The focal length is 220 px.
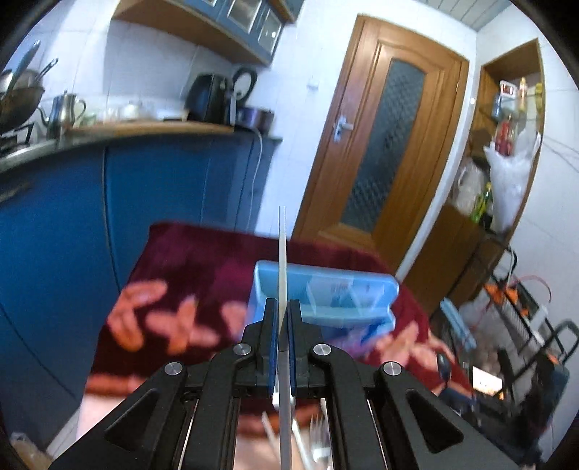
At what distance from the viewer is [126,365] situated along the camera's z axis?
0.18m

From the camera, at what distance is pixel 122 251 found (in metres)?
0.53

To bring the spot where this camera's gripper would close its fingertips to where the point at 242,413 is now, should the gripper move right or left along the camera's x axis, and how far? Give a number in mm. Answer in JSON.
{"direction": "left", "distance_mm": 44}

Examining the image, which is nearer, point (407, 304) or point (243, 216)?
point (407, 304)

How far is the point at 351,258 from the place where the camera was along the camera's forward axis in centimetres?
55.0

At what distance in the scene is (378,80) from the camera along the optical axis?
1.04 m

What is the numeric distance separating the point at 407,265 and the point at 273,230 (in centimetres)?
106.3

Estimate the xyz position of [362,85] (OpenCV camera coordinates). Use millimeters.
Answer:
(497, -1044, 1092)

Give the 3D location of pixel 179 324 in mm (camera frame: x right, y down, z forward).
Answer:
(-142, 104, 265)

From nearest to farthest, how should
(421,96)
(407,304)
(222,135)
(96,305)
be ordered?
(407,304) < (96,305) < (222,135) < (421,96)

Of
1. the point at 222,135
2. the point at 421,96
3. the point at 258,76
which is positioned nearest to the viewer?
the point at 222,135

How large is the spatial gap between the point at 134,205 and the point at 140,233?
10.1cm

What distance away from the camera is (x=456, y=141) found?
105.0 centimetres

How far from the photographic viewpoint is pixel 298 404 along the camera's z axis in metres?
0.21

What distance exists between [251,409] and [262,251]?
12.91 inches

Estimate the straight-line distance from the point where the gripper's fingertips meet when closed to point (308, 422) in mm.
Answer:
169

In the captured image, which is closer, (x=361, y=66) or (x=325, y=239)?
(x=361, y=66)

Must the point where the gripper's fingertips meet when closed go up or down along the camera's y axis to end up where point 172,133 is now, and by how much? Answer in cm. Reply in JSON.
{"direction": "up", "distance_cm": 37.4}

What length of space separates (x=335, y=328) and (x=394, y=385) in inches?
6.05

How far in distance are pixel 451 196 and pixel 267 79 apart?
57.31 inches

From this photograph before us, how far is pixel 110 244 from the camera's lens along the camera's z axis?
48.1cm

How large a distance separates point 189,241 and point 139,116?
2.190 feet

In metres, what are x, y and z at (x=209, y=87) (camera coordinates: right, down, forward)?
(-0.366, -0.781, 0.840)

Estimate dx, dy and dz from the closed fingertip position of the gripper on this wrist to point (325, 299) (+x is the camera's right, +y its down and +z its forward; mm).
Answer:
(52, 31, 147)

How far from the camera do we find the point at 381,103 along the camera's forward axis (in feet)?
3.67

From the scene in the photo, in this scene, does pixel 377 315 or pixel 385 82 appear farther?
pixel 385 82

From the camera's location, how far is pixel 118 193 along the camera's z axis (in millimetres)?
451
